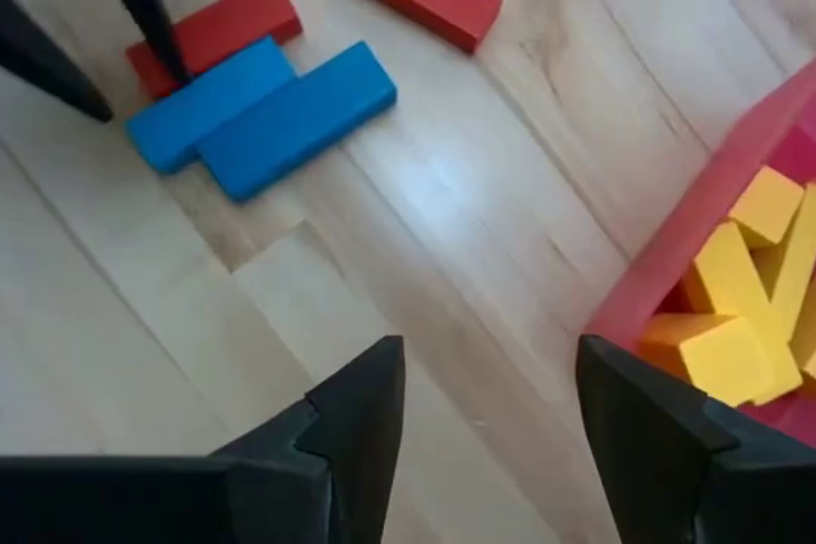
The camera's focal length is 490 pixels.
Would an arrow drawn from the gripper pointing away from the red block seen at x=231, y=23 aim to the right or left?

Right

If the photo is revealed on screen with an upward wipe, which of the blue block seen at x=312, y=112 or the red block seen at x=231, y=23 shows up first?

The blue block

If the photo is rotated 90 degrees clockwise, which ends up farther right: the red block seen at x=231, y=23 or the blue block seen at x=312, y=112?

The red block

